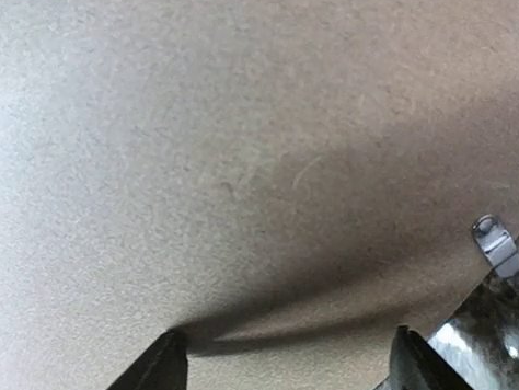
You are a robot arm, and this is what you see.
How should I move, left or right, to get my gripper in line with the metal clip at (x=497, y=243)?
Right
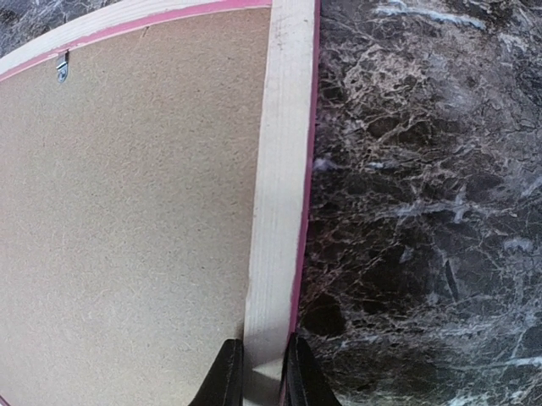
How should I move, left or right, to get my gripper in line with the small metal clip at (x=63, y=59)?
Left
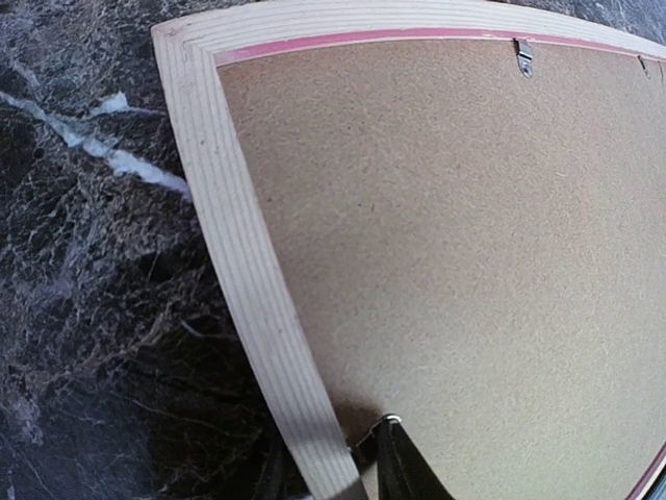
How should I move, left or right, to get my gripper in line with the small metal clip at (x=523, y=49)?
Right
